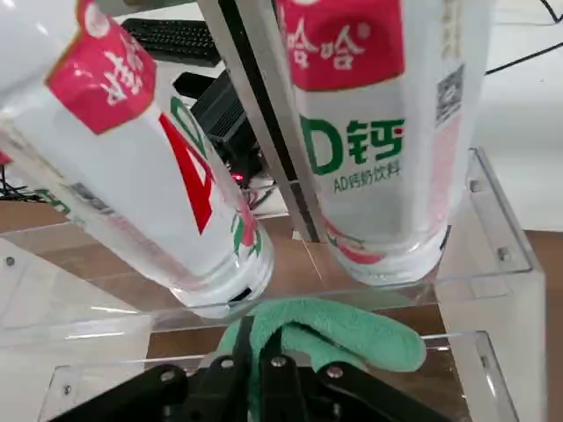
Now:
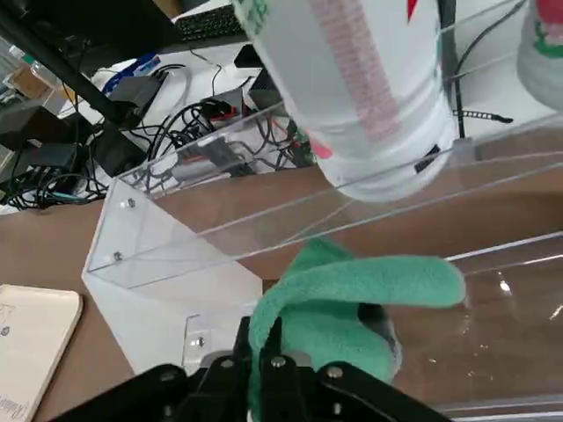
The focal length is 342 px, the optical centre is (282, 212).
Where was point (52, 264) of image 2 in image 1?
out of view
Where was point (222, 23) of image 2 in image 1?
[169, 39]
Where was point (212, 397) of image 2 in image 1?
on the gripper
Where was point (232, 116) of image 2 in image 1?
hidden
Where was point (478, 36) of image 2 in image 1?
hidden
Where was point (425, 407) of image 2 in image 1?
on the gripper
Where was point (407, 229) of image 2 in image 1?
[286, 290]
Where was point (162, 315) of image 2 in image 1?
[25, 368]
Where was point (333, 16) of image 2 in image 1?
[131, 240]
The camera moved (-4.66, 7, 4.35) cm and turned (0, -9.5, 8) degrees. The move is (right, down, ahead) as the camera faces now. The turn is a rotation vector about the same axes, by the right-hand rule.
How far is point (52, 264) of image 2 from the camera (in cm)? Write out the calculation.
Same point in image 1: out of view, so can't triangulate
Depth ≈ 64.3 cm
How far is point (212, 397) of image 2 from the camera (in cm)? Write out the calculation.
Same point in image 1: it moves with the camera, so can't triangulate
Depth ≈ 8.5 cm
